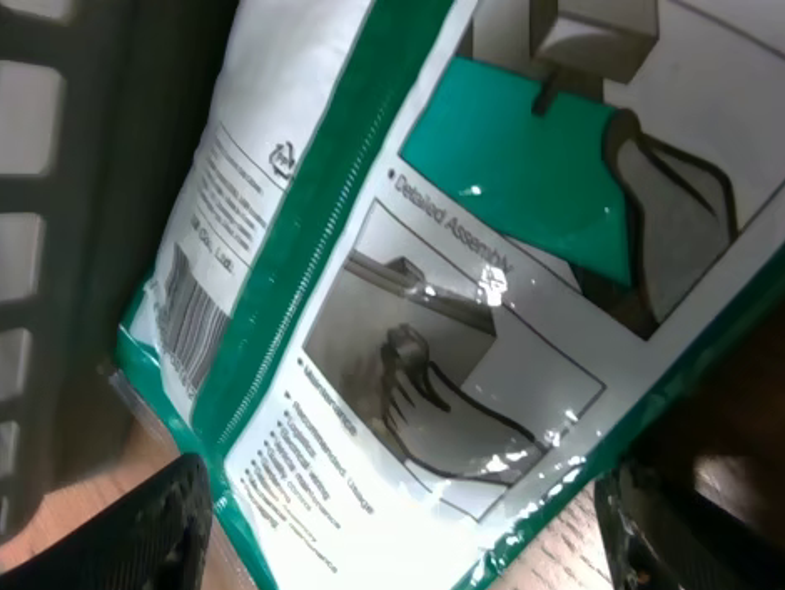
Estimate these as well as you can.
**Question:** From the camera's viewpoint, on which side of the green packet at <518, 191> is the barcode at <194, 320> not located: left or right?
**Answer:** Right.

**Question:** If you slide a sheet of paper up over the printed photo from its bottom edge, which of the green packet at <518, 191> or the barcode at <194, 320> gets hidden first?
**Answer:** The barcode.

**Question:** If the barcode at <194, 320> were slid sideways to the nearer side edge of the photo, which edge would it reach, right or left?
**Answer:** Left.

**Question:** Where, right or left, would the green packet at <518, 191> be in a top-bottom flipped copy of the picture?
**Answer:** Right.

